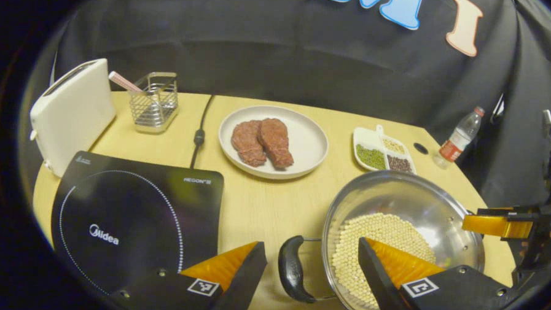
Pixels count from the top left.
(1) Is the spot at column 191, row 258 nearer than 120 mm to the camera or not?
Solution: no
(2) What's the distance to the spot at column 228, row 238 from the camera position? Tell me briefly.
Solution: Looks like 230 mm.
(3) Distance of the counter at pixel column 264, row 205 from the lens? Answer in a sentence.
Solution: It's 280 mm away.
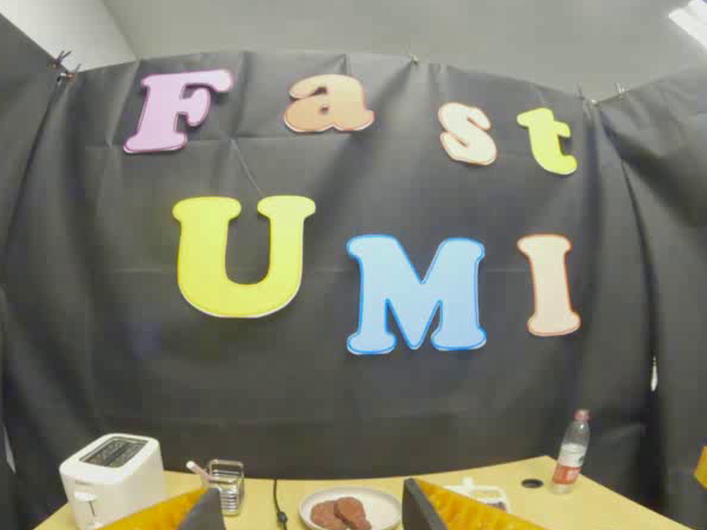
(4) Is the spot at column 609, row 211 nearer than 480 mm to the camera or not?
Solution: no
(5) What's the distance to the spot at column 95, row 421 from the camera position? Tell me briefly.
Solution: Looks like 758 mm.
(6) Distance of the spot at column 266, row 66 from the lens? Answer in a sentence.
Solution: It's 1007 mm away.
